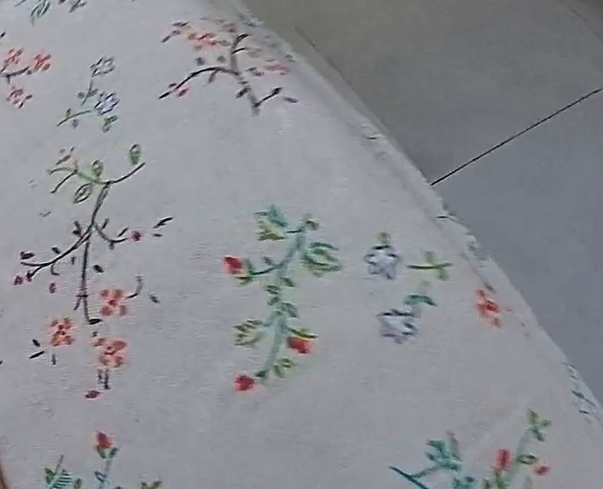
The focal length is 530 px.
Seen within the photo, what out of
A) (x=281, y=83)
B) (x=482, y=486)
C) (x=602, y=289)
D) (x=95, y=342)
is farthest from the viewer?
(x=602, y=289)

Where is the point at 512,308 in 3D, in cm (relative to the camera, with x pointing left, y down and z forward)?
(-6.4, 1.6, 15.0)

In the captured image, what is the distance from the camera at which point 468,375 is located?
14.0 centimetres

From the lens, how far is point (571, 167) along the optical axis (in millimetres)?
443

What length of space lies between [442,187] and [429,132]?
0.179ft

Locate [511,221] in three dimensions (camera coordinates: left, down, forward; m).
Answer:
(-0.182, -0.028, 0.432)

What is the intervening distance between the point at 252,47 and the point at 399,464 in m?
0.149

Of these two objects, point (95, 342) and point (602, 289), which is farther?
point (602, 289)

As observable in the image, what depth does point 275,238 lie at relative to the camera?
158mm

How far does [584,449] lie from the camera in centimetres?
13.1

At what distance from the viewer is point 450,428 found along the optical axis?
13.6cm

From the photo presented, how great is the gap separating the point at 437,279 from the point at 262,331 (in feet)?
0.174

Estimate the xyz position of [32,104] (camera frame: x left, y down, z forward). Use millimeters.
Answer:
(102, -61, 186)

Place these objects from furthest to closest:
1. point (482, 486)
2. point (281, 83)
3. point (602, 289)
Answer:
point (602, 289)
point (281, 83)
point (482, 486)

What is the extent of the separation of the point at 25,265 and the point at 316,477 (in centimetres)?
12.0

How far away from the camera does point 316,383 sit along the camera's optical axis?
0.143m

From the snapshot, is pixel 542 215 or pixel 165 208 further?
pixel 542 215

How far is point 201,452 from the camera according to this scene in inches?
5.49

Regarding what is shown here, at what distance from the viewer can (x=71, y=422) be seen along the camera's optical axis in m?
0.145

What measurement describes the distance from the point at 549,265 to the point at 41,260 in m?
0.394

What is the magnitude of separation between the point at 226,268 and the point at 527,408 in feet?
0.319

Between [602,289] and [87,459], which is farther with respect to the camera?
[602,289]

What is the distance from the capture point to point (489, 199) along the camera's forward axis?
0.439m
